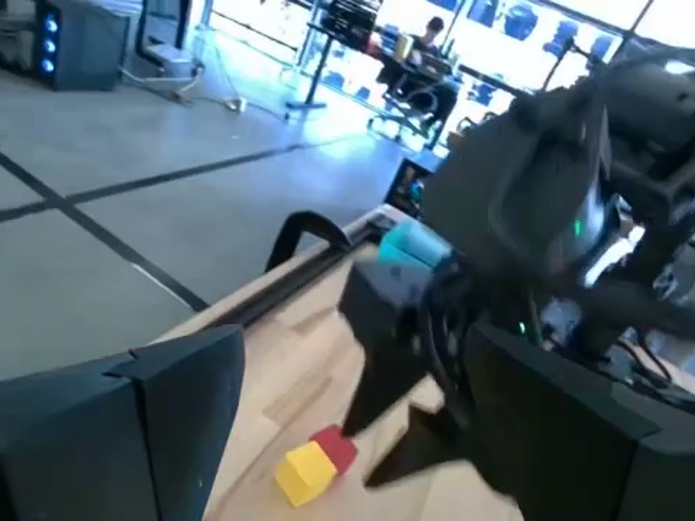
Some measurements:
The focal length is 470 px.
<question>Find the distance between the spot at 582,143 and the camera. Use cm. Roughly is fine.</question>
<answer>18</answer>
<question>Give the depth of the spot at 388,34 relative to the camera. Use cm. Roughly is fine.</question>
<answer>431</answer>
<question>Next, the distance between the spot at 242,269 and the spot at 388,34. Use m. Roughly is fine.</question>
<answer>3.18</answer>
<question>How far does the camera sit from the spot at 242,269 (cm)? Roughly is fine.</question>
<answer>207</answer>
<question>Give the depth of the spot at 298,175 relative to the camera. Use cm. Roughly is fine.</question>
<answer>330</answer>
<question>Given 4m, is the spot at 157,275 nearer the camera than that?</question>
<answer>yes</answer>
